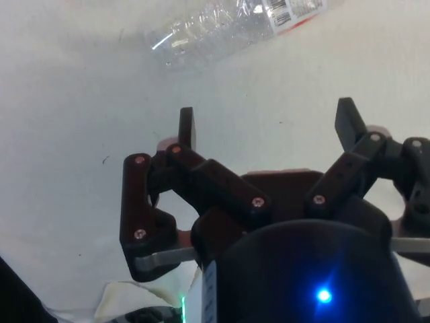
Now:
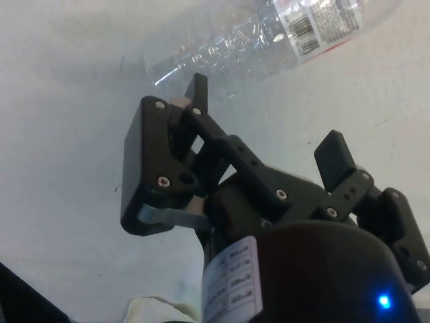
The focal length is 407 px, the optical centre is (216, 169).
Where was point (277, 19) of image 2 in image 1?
out of view
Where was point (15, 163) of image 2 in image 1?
[12, 129]
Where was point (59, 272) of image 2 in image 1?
[39, 250]
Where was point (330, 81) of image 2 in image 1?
[299, 64]
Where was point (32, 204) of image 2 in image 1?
[23, 173]
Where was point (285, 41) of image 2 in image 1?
[263, 12]
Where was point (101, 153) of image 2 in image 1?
[94, 122]
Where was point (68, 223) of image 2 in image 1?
[55, 196]
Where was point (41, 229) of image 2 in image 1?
[28, 200]
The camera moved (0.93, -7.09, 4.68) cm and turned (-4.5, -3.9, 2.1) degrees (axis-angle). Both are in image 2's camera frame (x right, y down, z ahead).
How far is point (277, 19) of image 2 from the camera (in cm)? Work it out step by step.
Match in image 1: out of view, so can't triangulate
Depth ≈ 27.1 cm
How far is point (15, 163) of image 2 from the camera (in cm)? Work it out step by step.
Match in image 1: (12, 129)
Lens distortion: small
Corrected for the turn = (12, 129) rotated by (4.5, 3.9, -2.1) degrees = (42, 105)
Parallax in y = 105 - 163 = -58 px
Pixels from centre = 105 - 169 = -64 px
Depth = (focal length × move down - pixels from centre × move ahead) / parallax = (407 × (-7.09) - (-64) × 4.68) / (-58) = (-2885.63 - (-299.52)) / (-58) = -2586.11 / (-58) = 44.6 cm
